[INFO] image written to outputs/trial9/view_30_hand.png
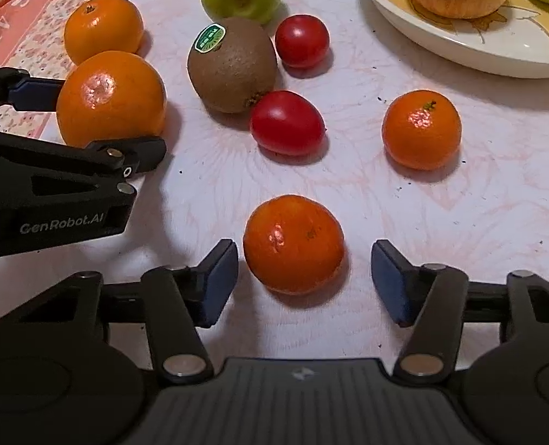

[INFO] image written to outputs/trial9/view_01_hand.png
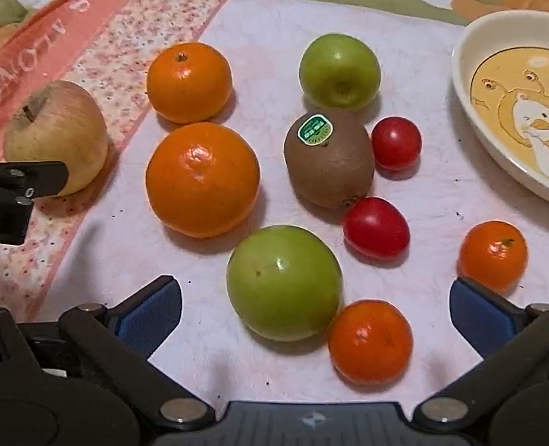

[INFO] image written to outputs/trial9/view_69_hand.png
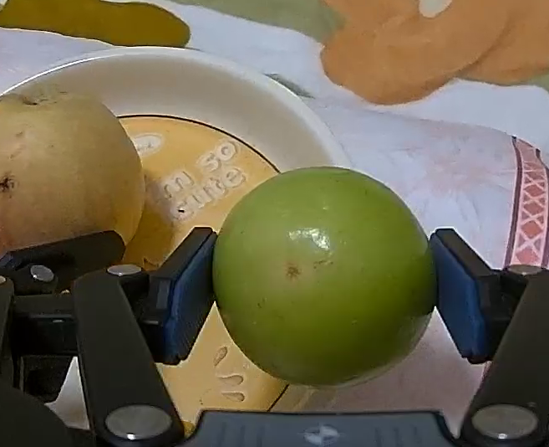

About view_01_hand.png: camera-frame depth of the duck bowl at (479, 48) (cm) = 29.0
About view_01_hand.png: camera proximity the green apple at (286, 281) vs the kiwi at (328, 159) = green apple
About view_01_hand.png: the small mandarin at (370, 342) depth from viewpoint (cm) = 18.5
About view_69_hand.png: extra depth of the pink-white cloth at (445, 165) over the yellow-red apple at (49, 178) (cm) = 7.0
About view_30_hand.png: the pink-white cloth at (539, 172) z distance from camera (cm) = 16.9
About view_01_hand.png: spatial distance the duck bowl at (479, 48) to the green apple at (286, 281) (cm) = 23.7
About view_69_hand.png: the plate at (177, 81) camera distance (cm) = 26.9
